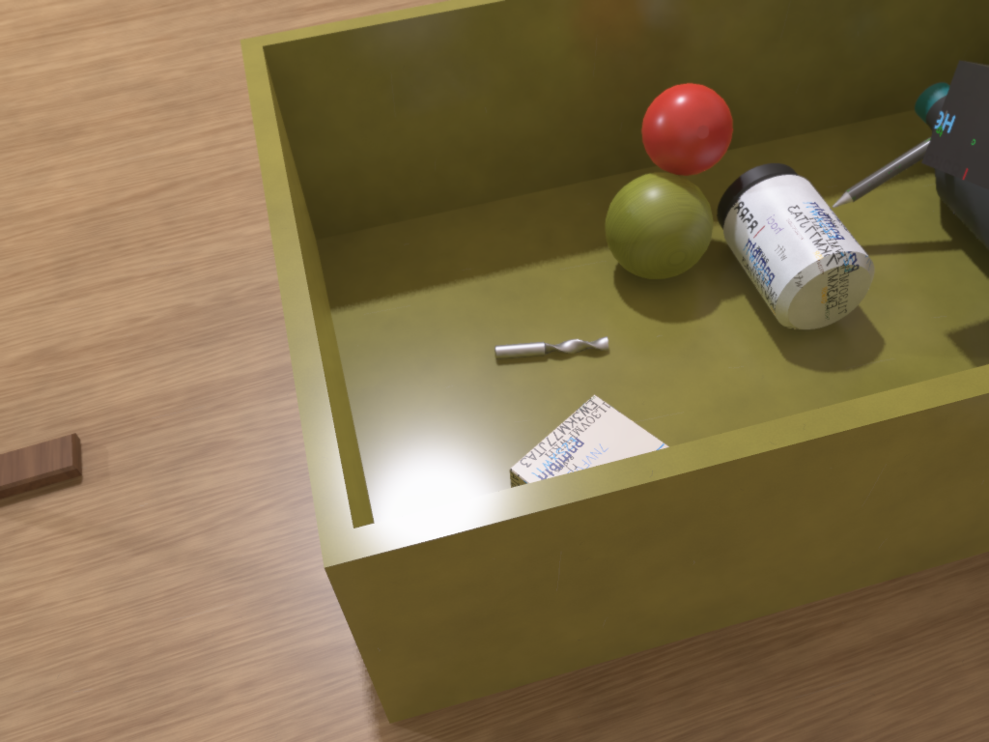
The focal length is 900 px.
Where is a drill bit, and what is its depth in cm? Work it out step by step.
Position in the image: (547, 348)
Endpoints: (494, 352), (607, 343)
Apparent size = √((607 − 494)² + (352 − 343)²) = 113 px
True size ≈ 7.7 cm
Depth = focal length × true size / apparent size = 900 × 7.7 / 113 = 61.3 cm
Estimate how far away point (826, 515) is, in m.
0.422
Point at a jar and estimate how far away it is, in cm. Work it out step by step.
Position in the image: (794, 247)
Endpoints: (736, 179), (844, 315)
Apparent size = √((844 − 736)² + (315 − 179)²) = 174 px
True size ≈ 12.1 cm
Depth = focal length × true size / apparent size = 900 × 12.1 / 174 = 62.6 cm
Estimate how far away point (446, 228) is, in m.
0.715
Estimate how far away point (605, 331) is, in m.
0.634
